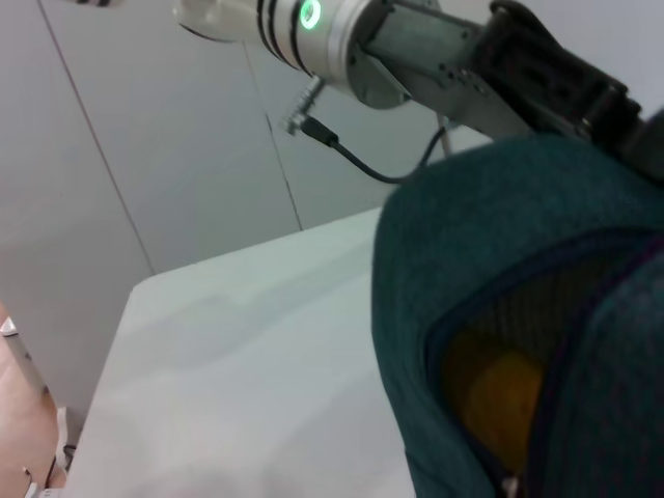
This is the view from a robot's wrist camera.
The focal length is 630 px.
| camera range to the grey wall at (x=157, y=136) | 4.6 feet |
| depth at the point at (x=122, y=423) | 1.4 feet |
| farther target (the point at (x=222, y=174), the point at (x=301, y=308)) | the point at (x=222, y=174) |
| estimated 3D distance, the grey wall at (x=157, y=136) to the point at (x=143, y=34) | 0.7 feet |
